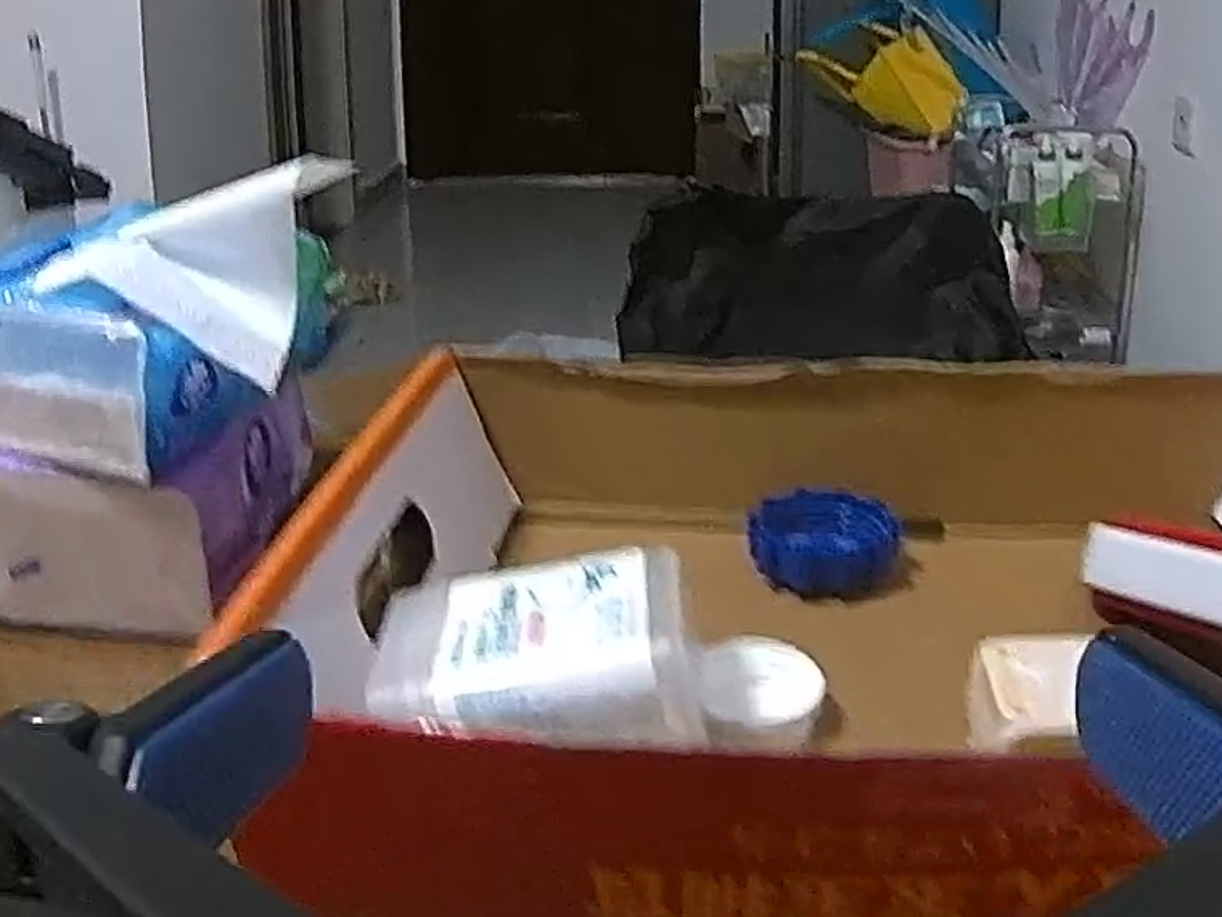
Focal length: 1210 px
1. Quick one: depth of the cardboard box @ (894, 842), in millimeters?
Its depth is about 231mm.
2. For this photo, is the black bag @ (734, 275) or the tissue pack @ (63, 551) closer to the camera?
Pretty sure it's the tissue pack.
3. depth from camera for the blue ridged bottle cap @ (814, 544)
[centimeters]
The depth is 40.8cm.
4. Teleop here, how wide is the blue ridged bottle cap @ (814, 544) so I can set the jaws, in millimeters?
52mm wide.
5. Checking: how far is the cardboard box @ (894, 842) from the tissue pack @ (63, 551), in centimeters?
Somewhere around 28.4cm.
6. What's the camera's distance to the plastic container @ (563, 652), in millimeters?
286mm, roughly.
